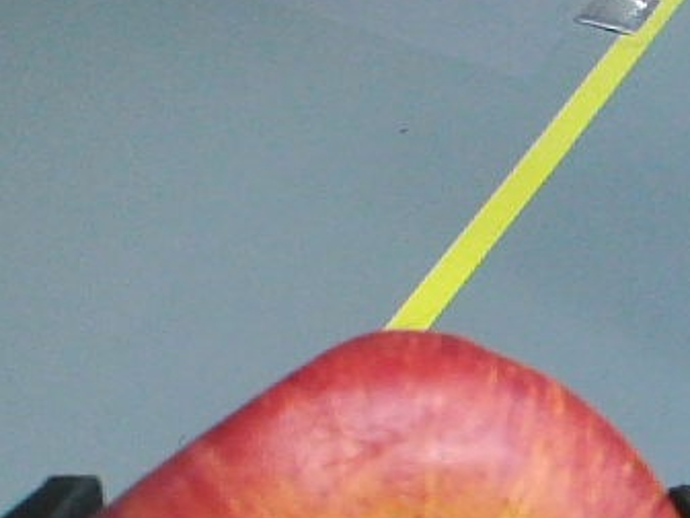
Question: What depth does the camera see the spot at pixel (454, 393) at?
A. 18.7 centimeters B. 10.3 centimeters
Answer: B

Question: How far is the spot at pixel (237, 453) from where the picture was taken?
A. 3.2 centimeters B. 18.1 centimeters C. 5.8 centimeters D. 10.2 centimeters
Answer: D

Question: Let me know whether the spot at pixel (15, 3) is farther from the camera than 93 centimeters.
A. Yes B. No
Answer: A

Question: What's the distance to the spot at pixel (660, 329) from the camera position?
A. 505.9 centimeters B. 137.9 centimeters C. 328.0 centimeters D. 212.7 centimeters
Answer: B

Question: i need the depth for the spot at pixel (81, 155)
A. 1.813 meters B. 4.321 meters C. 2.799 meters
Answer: A

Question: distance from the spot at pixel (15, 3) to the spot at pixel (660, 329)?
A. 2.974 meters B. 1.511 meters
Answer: B

